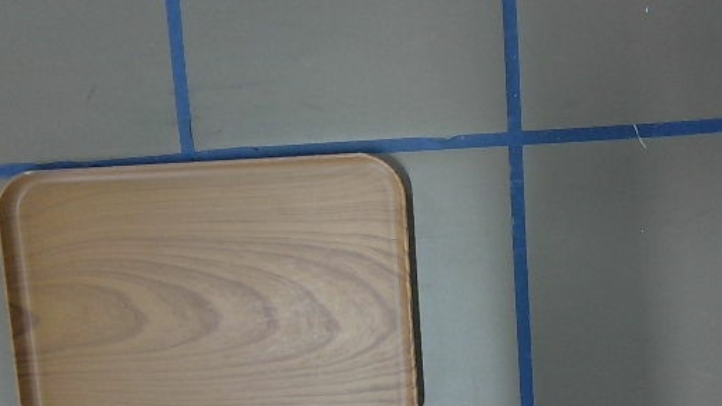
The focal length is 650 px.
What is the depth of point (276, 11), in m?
0.475
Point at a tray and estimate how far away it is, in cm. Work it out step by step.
Location: (204, 308)
Opposite edges: (11, 320), (412, 299)
Size in the image = sqrt((412 - 11)**2 + (320 - 299)**2) = 402 px
Actual size ~ 31.3 cm
Depth = focal length * actual size / size in the image = 650 * 31.3 / 402 = 50.6 cm
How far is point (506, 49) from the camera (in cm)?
46.9
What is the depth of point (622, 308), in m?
0.483
